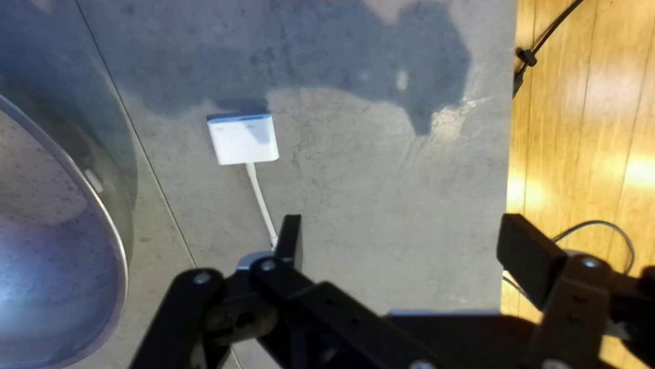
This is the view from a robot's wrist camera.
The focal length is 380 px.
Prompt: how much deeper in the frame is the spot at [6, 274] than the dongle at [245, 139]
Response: Close to 41 millimeters.

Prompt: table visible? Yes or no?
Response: yes

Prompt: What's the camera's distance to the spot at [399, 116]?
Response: I'd estimate 222 millimeters.

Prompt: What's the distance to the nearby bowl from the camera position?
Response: That's 262 millimeters.

